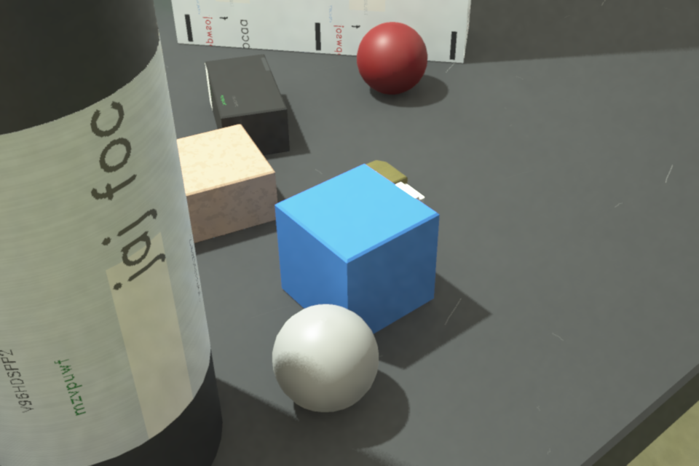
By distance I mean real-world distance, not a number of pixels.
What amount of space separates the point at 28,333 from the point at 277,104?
0.254 meters

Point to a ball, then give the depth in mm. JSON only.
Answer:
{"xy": [392, 57], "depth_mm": 478}

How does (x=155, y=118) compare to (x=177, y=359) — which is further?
(x=177, y=359)

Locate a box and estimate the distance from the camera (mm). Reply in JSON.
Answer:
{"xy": [249, 100], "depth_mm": 448}

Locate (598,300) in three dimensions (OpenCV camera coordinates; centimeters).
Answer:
(10.9, 2.9, 36.2)

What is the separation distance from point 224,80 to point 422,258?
0.613ft

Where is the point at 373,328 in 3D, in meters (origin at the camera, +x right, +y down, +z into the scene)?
(0.010, 0.040, 0.344)

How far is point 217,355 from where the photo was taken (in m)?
0.339

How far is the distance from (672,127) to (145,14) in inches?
14.17

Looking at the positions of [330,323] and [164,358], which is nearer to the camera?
[164,358]

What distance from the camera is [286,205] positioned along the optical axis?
13.35 inches

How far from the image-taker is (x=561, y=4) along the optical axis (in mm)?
612

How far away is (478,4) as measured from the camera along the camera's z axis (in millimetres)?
615

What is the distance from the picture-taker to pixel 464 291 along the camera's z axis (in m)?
0.368

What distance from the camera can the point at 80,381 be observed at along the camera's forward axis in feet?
0.752

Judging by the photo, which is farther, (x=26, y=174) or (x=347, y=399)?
(x=347, y=399)

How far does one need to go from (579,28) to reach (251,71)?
246 millimetres

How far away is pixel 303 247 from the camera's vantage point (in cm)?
33.5

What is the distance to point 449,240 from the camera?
1.300 ft
